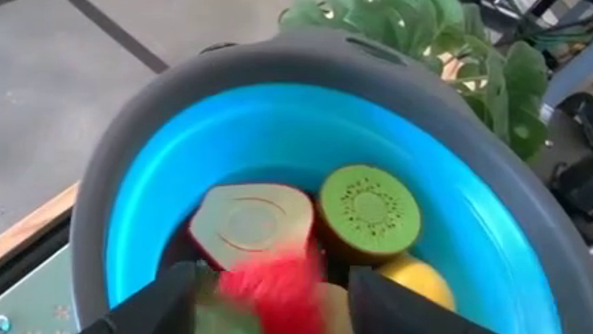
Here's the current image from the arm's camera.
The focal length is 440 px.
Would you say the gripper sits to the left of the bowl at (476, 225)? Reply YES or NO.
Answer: YES
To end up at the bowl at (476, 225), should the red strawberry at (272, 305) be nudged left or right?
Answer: right
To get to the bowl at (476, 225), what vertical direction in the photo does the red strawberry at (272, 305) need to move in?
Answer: up
